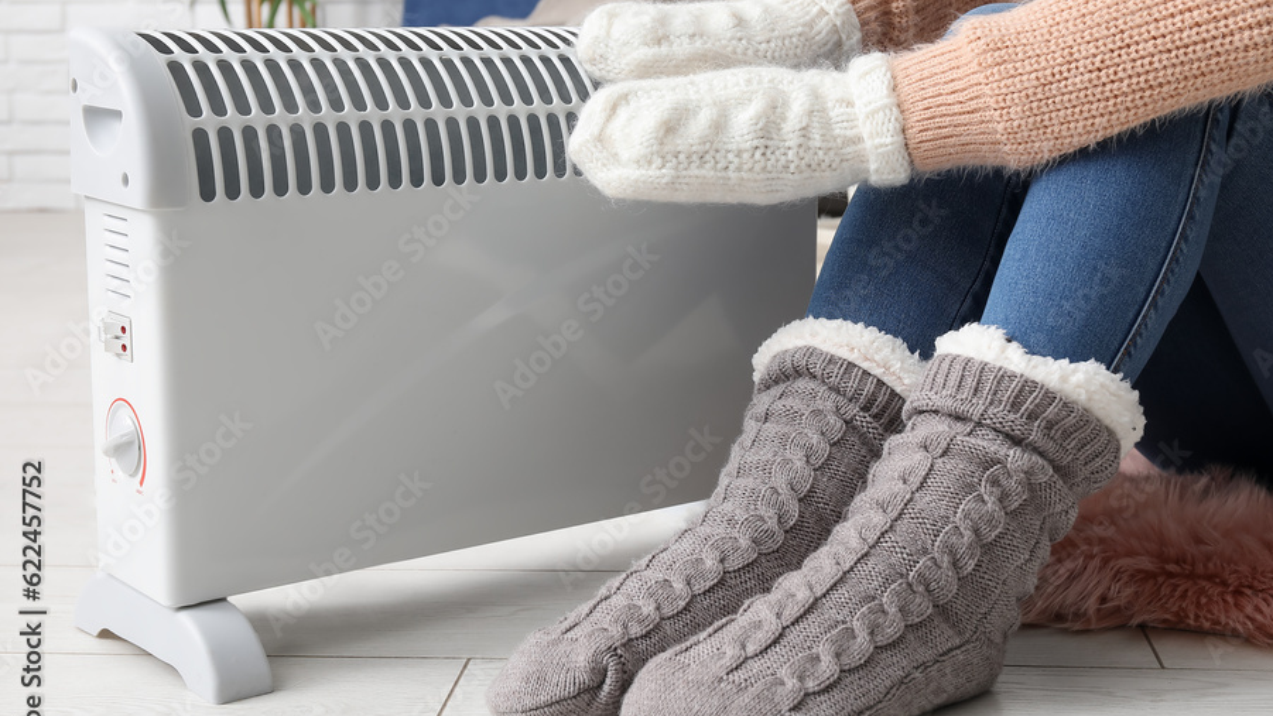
Input: In three-dimensional space, how far apart are the white knitted mitten located at (745, 136) and the heater ventilation grille located at (373, 109)?
Output: 0.26 m.
Input: Work out how far the heater leg stand located at (181, 637) is from the gray knitted slipper sock located at (897, 572).
Output: 0.44 m.
Input: In this picture, how far from the camera is the white convector heater?
Output: 1.30 m.
Input: From this vantage point, how far off is the heater ventilation grille located at (373, 109)?
Output: 1.29 m.
Input: Depth reading at the spot at pixel (161, 309)?
Output: 1.23 m.
Input: the camera and the gray knitted slipper sock located at (897, 572) more than 0.8 m apart?
Output: Yes.
Input: What's the depth to the white knitted mitten located at (745, 136)?
Output: 1.18 m.
